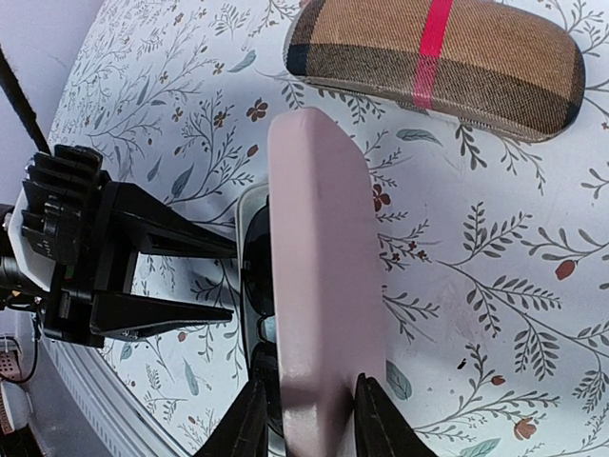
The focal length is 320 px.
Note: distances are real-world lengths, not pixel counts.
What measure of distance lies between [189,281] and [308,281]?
16.7 cm

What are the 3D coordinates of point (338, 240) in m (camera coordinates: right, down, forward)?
(0.010, 0.004, 0.100)

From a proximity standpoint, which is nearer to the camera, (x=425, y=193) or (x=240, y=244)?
(x=425, y=193)

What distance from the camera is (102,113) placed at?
1.140ft

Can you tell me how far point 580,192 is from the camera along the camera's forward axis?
113 mm

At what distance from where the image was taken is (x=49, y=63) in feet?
1.570

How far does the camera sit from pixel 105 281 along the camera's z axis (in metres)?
0.151

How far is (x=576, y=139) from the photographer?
0.115 metres

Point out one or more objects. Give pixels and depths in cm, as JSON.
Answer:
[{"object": "sunglasses", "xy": [257, 286], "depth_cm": 16.9}, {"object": "brown case", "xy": [438, 62], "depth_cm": 11.8}, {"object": "raised pink lid", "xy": [319, 257], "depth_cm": 8.7}]

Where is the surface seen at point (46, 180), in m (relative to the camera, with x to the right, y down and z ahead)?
(-0.082, -0.015, 0.079)

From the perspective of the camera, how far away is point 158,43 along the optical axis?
11.80 inches

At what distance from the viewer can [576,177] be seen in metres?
0.115

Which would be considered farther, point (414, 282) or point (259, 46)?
point (259, 46)

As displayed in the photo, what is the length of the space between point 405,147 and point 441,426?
14.5 centimetres

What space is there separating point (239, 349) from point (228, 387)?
0.031m

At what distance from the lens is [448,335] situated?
13.9 centimetres

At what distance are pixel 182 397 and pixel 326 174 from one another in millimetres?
224

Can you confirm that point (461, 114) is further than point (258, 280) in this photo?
No
